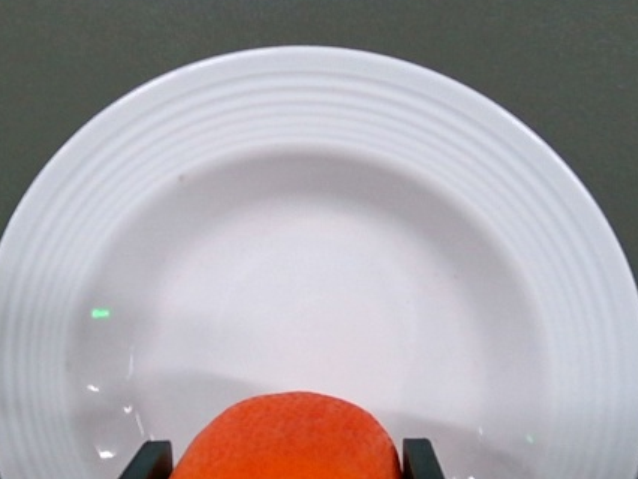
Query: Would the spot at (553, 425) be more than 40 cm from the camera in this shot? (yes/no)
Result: no
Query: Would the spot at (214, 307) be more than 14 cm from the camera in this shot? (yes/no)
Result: yes
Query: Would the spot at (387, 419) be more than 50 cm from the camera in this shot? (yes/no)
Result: no
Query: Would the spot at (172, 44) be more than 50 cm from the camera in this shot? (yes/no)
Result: no
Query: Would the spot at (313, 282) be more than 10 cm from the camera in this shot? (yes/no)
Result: yes
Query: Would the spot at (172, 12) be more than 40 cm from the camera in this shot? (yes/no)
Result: no
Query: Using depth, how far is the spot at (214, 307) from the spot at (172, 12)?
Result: around 10.7 cm
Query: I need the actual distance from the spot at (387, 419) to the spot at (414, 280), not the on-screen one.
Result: around 5.2 cm
